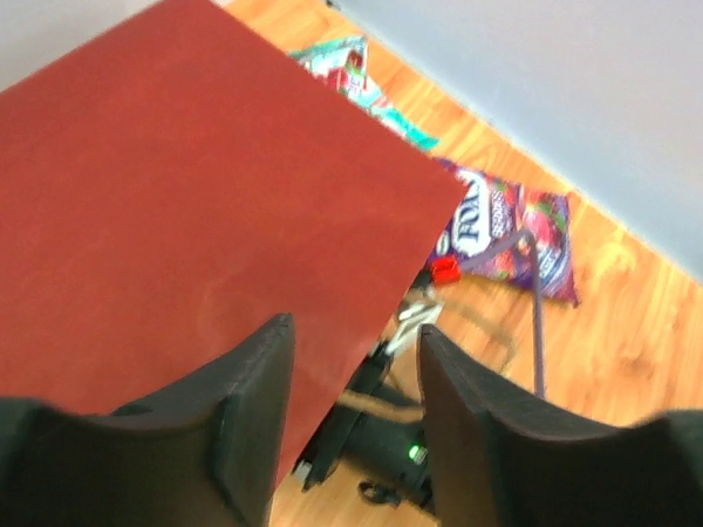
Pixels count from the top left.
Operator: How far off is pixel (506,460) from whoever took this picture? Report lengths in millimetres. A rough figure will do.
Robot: 60 mm.
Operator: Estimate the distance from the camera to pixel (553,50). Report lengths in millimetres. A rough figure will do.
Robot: 517 mm.
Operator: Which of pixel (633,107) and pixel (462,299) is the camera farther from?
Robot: Pixel (633,107).
